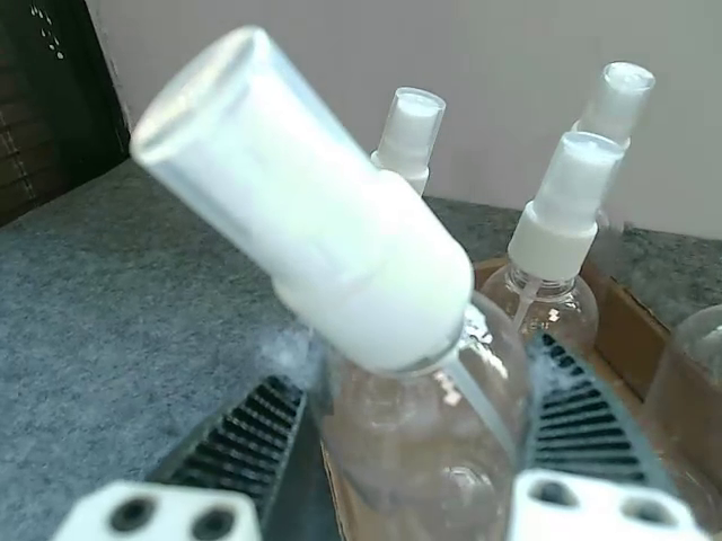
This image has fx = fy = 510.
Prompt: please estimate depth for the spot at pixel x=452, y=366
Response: ~3.5 in

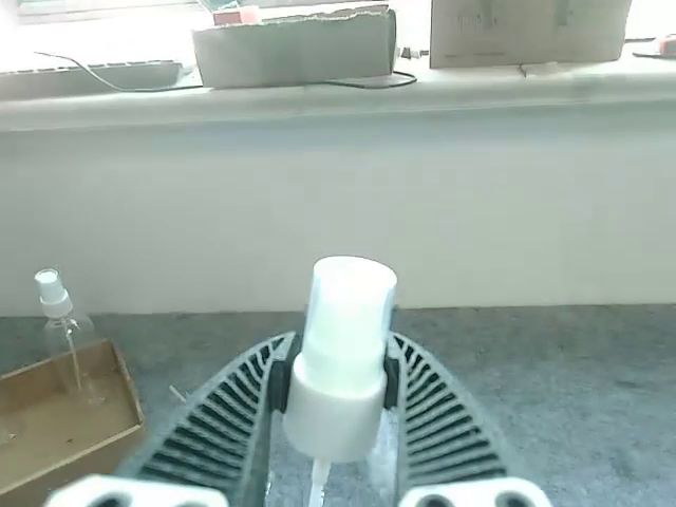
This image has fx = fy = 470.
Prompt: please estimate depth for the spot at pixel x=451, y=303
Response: ~22.5 in

